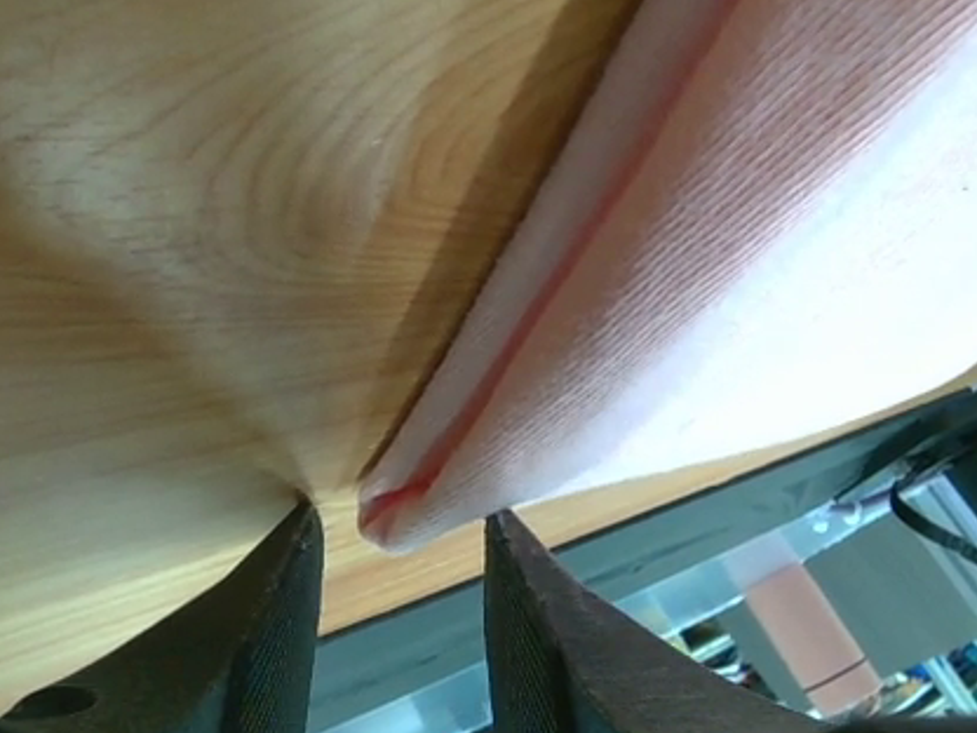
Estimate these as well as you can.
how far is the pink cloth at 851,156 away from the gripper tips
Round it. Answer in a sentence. The fingertips are 3 inches from the pink cloth at 851,156.
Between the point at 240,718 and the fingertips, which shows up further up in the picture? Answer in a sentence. In the picture, the fingertips appear further up.
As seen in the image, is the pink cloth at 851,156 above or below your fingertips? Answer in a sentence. The pink cloth at 851,156 appears above the fingertips in the image.
